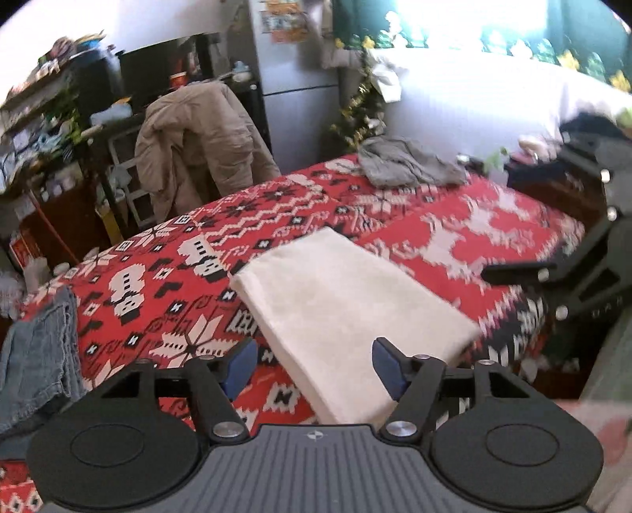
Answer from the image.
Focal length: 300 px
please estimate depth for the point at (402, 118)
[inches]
Roughly 53 inches.
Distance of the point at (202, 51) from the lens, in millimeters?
Its depth is about 1448 millimeters.
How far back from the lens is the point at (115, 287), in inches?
15 inches or so.
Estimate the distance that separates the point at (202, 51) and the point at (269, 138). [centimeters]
It comes to 89 centimeters.
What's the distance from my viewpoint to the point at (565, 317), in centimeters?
Maybe 12 centimeters.
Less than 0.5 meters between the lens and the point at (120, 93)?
No
